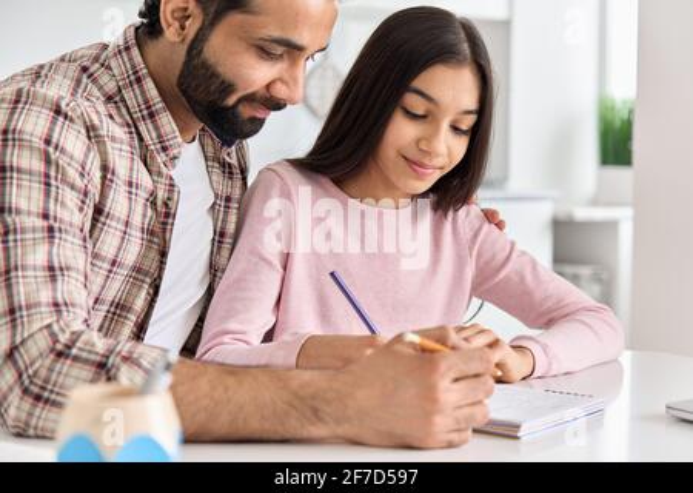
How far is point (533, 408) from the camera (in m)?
1.956
